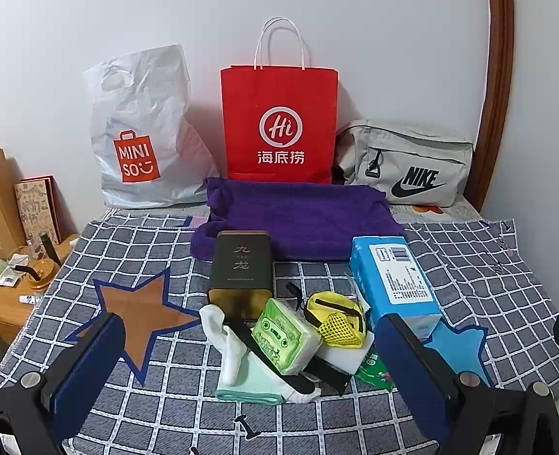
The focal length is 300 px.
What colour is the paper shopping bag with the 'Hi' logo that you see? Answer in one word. Red
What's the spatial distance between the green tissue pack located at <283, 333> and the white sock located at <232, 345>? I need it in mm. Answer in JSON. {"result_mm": 61}
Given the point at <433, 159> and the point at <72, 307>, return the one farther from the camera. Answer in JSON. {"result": "point at <433, 159>"}
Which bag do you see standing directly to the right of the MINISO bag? The paper bag with a round 'Hi' logo is directly to the right of the MINISO bag.
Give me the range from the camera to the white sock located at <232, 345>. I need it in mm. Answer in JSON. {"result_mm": 310}
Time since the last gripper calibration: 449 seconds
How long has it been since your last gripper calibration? It has been 449 seconds since my last gripper calibration.
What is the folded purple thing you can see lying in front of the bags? It is a folded piece of cloth that looks like a towel.
